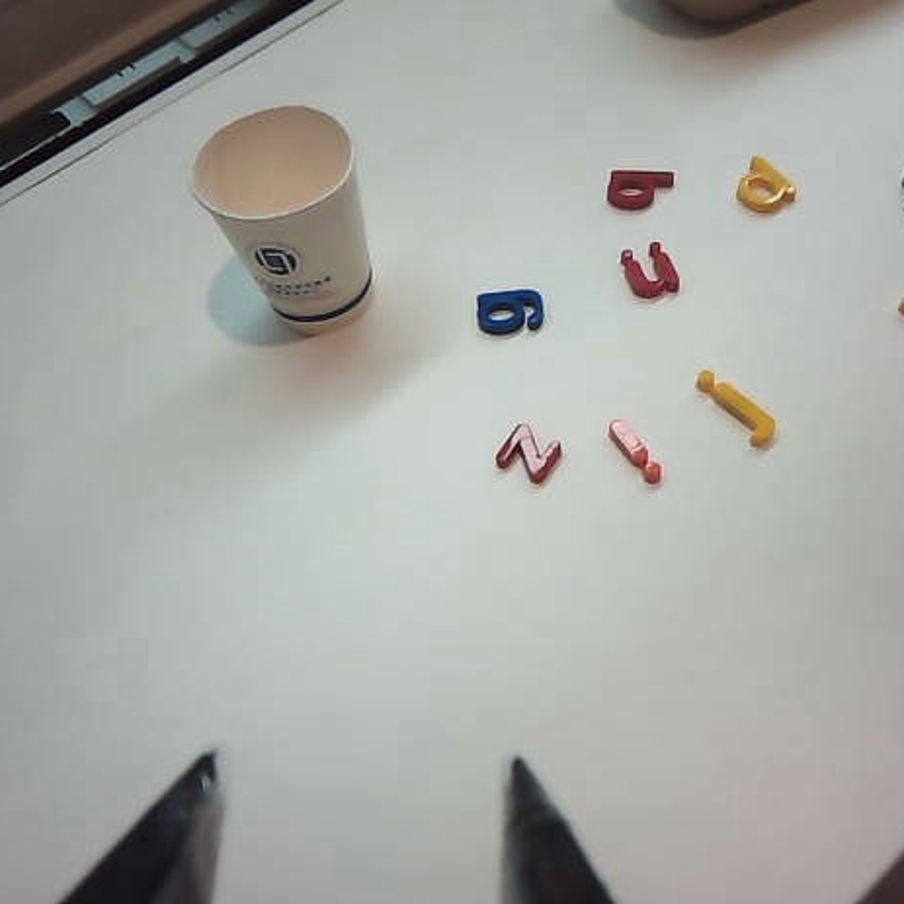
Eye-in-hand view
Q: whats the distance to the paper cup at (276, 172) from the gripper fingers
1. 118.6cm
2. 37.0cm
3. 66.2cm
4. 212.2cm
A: 2.
